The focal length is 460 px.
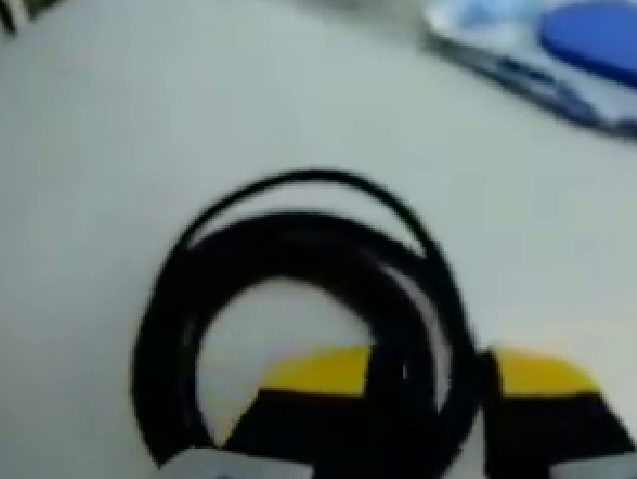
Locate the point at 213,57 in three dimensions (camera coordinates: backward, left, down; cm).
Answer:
(-25.1, 6.5, -10.2)

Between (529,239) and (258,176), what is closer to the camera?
(529,239)

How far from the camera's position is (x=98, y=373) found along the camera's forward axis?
0.491 ft

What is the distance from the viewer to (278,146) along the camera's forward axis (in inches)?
7.62

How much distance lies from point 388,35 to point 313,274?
0.476ft

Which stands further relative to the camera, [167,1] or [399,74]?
[167,1]

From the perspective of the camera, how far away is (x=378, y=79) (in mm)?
206

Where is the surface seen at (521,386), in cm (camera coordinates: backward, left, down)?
(-8.6, -4.0, 3.2)

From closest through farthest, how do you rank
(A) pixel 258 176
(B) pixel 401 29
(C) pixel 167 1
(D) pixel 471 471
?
(D) pixel 471 471, (A) pixel 258 176, (B) pixel 401 29, (C) pixel 167 1

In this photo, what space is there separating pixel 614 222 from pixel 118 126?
23.9 centimetres

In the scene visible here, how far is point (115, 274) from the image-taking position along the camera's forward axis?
174mm

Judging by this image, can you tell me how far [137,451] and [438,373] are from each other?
9.8cm

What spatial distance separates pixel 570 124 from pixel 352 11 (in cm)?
15.0

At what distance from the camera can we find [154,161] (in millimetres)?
207

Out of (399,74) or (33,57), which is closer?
(399,74)

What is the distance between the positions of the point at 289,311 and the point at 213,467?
0.266 ft

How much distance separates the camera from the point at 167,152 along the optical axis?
208mm

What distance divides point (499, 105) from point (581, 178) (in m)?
0.05

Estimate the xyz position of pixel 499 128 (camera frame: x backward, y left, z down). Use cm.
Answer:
(-17.1, -7.3, -4.4)

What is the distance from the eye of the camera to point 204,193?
0.615 ft

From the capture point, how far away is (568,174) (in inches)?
5.94

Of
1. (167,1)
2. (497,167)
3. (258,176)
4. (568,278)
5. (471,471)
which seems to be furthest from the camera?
(167,1)

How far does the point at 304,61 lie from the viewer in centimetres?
22.8
